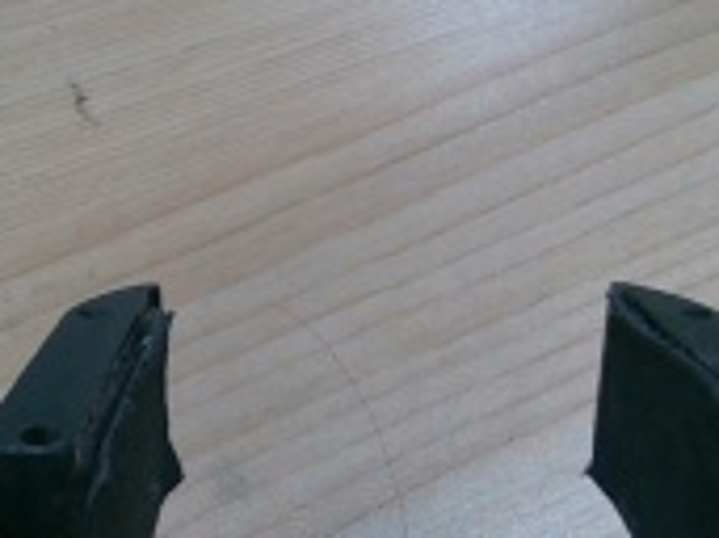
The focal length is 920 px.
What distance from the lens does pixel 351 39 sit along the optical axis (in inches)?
8.40

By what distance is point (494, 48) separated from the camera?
0.687 ft

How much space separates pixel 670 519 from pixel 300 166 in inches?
4.67

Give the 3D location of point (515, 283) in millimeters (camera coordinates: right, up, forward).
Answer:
(28, -3, 172)

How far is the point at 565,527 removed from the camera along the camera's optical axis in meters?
0.144

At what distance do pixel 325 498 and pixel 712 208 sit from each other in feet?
0.307

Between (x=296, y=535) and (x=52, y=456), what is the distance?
8.2cm

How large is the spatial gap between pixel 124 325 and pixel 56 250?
97 millimetres

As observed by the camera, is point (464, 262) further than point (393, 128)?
No

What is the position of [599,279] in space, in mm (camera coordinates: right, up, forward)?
(44, -2, 172)

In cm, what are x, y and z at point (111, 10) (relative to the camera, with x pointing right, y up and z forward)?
(-6.1, 6.4, 22.3)

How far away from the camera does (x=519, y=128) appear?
0.639ft

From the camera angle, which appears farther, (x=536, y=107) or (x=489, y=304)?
(x=536, y=107)

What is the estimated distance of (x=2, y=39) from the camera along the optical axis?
219 mm

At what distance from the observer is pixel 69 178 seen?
7.54 inches

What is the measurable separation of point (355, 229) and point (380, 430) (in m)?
0.044

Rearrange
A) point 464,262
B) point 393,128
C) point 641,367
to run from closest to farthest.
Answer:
point 641,367 → point 464,262 → point 393,128

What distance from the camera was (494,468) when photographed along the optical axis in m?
0.150

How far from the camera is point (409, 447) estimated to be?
0.153 meters

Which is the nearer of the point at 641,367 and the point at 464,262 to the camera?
the point at 641,367

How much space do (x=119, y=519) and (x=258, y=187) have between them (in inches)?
4.49

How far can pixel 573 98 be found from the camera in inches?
7.85

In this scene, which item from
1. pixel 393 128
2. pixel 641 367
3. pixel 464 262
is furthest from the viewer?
pixel 393 128
